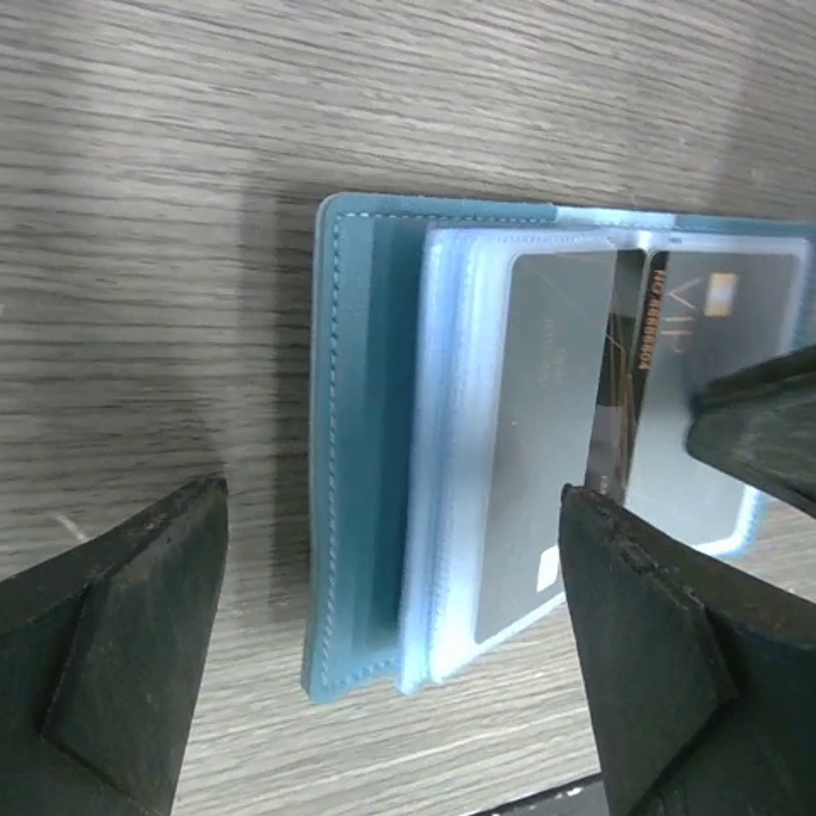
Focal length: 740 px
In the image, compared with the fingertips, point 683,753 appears lower.
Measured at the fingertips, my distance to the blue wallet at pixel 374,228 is 5 centimeters.
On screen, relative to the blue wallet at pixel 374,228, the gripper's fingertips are lower.
